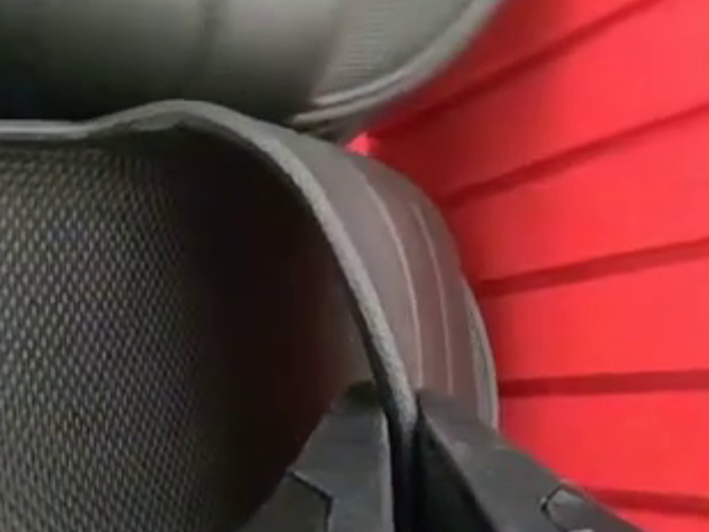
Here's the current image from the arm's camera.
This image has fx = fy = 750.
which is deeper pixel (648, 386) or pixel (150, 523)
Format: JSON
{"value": "pixel (648, 386)"}
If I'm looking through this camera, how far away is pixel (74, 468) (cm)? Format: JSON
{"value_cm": 13}
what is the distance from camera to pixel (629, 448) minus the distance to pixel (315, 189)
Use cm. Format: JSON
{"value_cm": 9}
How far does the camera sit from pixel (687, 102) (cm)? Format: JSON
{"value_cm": 18}
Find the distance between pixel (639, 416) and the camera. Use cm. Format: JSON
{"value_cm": 19}
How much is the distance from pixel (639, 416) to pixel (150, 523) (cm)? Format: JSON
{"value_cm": 12}
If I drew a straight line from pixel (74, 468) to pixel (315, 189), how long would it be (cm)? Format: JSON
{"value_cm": 7}
